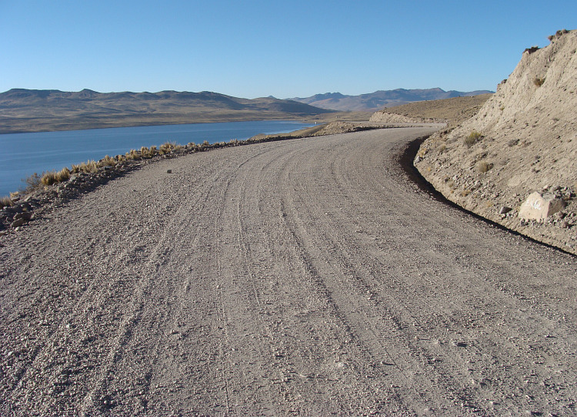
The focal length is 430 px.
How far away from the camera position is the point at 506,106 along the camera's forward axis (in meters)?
15.3

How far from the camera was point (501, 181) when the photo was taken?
10250 millimetres

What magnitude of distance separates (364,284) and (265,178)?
7709 millimetres

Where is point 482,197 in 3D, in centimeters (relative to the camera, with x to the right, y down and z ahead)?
(462, -26, 1020)

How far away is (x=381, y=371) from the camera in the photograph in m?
3.75

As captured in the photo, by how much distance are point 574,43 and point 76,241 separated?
15.0m

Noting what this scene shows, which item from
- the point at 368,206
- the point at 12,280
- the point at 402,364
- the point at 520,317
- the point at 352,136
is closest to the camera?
the point at 402,364

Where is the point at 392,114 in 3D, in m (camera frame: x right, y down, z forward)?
(13.89, -12.50, 57.16)

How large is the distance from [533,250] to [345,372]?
4.82 m

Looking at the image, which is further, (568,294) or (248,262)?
(248,262)

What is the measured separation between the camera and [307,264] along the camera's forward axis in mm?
6246

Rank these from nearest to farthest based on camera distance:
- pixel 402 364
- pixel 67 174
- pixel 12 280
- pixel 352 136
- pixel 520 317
1. pixel 402 364
2. pixel 520 317
3. pixel 12 280
4. pixel 67 174
5. pixel 352 136

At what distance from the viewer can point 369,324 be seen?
14.9 ft

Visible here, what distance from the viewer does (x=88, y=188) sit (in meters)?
12.7

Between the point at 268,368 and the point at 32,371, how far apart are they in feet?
6.87

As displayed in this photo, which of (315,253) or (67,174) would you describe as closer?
(315,253)

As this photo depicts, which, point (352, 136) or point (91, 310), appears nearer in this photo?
point (91, 310)

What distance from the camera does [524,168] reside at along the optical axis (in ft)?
32.7

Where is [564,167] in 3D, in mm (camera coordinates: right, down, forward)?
(5730, -847, 8914)

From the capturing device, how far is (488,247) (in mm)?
7094

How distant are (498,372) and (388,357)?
36.5 inches

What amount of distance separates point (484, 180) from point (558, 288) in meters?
5.87

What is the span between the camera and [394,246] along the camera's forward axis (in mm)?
7094
